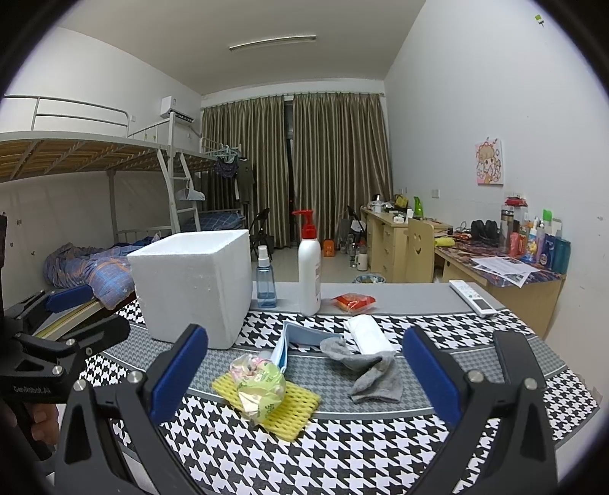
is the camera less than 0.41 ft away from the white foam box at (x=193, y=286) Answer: no
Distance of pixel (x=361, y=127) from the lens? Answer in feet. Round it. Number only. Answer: 11
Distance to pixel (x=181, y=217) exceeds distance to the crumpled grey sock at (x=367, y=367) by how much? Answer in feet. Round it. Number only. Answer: 10
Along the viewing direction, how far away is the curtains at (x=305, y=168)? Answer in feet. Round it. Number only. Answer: 12
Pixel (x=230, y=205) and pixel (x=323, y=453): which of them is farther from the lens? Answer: pixel (x=230, y=205)
